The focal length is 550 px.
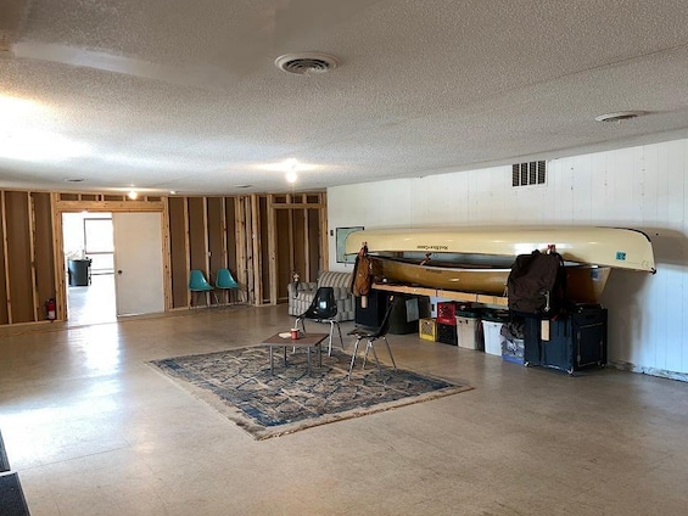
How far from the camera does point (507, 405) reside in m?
4.63

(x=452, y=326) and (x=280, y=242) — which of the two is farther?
(x=280, y=242)

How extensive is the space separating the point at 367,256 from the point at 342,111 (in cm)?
454

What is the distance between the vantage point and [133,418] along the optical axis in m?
4.46

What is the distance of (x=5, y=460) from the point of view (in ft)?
12.1

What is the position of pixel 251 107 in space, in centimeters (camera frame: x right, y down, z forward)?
(-58, -95, 345)

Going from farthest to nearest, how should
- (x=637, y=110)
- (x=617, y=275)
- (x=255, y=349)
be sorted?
(x=255, y=349) → (x=617, y=275) → (x=637, y=110)

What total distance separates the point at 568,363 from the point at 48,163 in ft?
19.0

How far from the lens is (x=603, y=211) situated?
19.2ft

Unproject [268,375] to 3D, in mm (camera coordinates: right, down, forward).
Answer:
(-780, 1212, 5633)

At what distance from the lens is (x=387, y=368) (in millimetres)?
5873

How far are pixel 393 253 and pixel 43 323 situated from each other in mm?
6158

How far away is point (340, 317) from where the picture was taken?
359 inches

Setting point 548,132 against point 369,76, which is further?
point 548,132

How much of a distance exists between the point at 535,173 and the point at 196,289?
6.95m

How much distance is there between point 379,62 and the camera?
8.56 ft

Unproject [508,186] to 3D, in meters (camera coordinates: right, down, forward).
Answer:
(2.04, -0.88, 6.83)

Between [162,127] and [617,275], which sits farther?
[617,275]

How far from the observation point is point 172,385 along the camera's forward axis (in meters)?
5.37

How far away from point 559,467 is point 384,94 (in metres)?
2.54

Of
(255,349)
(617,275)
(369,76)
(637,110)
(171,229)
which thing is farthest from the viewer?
(171,229)

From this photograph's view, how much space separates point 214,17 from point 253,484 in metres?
2.58

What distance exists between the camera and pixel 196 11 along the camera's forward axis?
1956 mm
